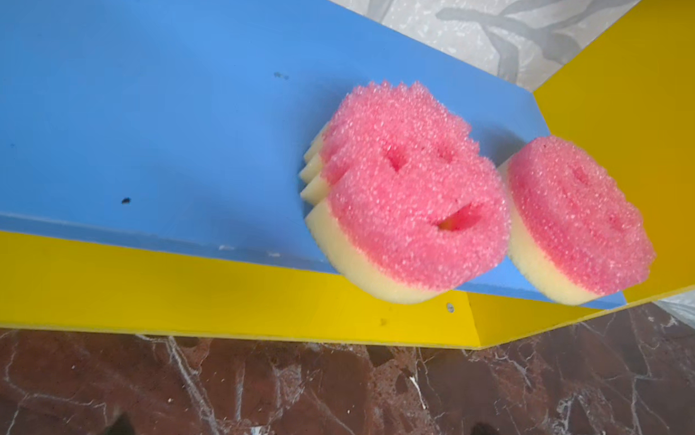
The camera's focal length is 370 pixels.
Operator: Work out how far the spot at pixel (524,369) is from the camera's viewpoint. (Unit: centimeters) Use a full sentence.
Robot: From the lens, the spot at pixel (524,369) is about 43.3cm away.
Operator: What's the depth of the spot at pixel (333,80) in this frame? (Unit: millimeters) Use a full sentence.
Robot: The camera sees the spot at pixel (333,80) at a depth of 242mm.
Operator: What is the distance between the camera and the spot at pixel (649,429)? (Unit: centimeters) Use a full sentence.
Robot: From the viewpoint of this photo, the spot at pixel (649,429) is 50.5cm away.
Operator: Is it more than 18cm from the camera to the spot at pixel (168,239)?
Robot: no
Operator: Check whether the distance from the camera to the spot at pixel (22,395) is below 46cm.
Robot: yes
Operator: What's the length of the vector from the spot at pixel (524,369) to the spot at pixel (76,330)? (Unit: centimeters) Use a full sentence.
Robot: The Euclidean distance from the spot at pixel (524,369) to the spot at pixel (76,330) measures 43.1cm.
